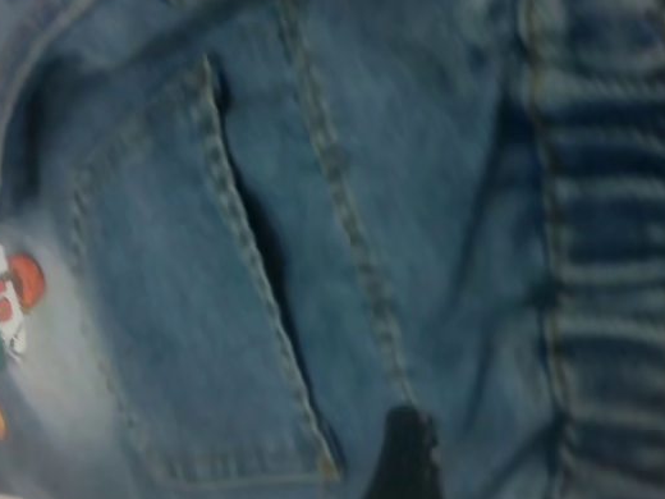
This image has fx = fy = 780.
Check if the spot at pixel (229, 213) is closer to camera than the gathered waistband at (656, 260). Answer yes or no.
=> No.
